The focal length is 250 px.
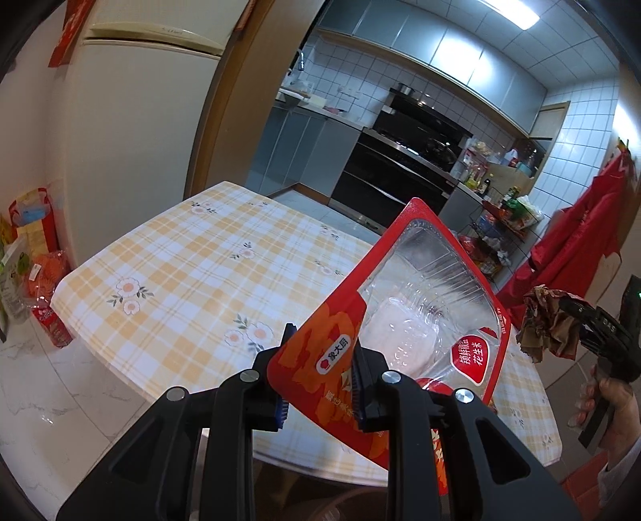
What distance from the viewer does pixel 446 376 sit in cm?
11.5

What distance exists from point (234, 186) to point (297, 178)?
1.50 meters

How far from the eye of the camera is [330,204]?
2164 millimetres

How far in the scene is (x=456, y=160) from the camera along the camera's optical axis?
179.2 centimetres

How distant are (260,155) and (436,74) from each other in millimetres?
1812

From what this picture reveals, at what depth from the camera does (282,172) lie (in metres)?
1.66

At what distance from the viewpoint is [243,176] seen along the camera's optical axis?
1037 millimetres

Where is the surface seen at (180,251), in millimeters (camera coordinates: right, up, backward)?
(-241, 27, -382)

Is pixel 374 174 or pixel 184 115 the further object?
pixel 374 174

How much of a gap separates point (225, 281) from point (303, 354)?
322mm

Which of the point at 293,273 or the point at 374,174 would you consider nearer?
the point at 293,273

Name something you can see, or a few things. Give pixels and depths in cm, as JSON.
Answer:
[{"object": "checked table", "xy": [192, 273], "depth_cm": 35.8}, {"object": "fridge", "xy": [132, 112], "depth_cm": 38.8}]

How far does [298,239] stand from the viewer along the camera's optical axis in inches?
22.26

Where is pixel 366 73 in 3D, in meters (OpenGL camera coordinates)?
(0.488, 1.969, -1.918)

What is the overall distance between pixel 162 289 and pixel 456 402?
0.37 m

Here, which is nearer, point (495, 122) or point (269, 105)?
point (269, 105)

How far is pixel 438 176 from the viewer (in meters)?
1.75

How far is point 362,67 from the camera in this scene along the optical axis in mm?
1891
